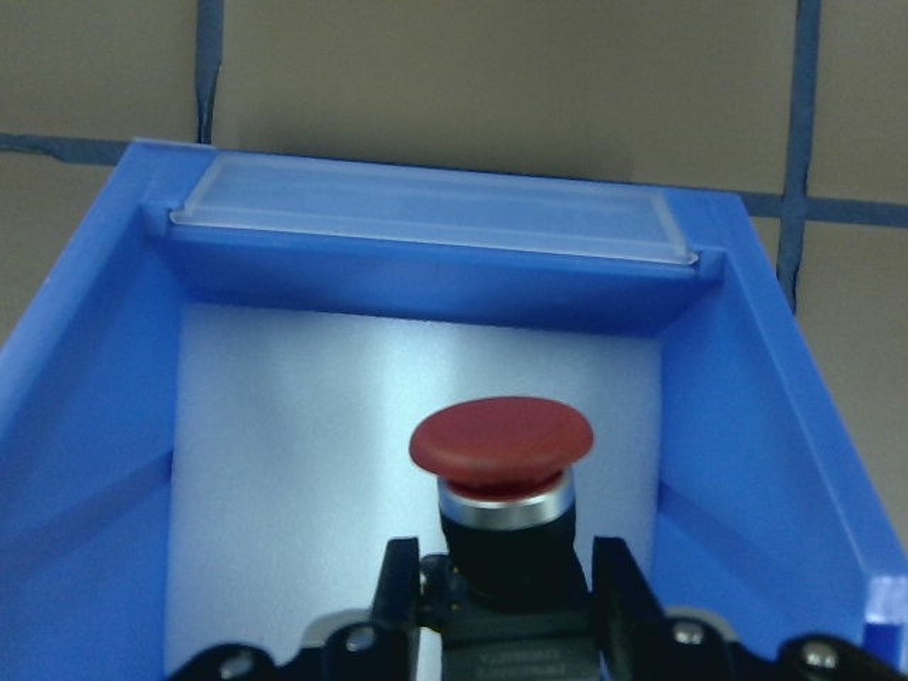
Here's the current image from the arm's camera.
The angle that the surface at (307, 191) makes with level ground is 42 deg.
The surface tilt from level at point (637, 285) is 62 deg.
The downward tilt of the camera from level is 86 deg.
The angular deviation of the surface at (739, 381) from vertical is 3 deg.
